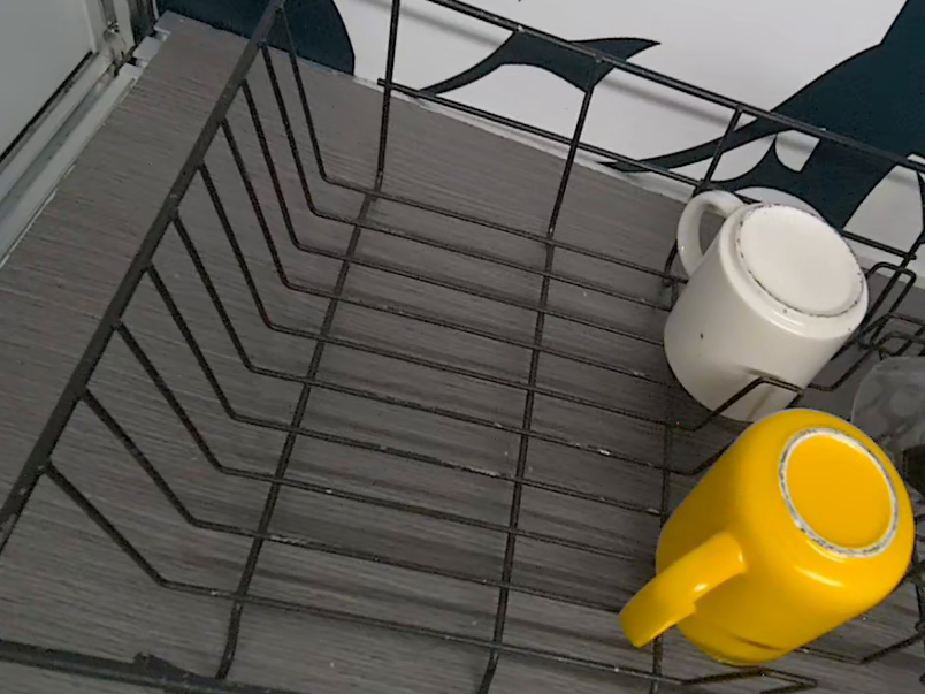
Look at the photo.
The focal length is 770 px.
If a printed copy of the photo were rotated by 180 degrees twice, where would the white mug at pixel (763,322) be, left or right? right
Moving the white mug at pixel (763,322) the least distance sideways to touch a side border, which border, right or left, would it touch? right
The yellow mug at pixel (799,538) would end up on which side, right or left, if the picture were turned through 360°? right
